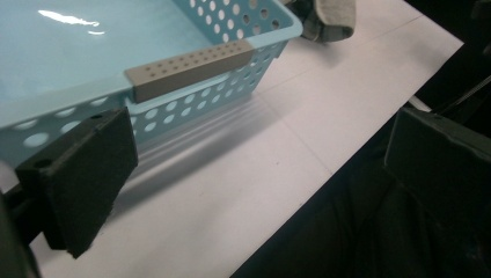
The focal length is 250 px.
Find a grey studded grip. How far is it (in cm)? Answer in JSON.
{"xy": [168, 74], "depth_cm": 12.2}
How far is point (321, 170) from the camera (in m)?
0.231
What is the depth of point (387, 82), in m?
0.357
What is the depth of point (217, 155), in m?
0.203
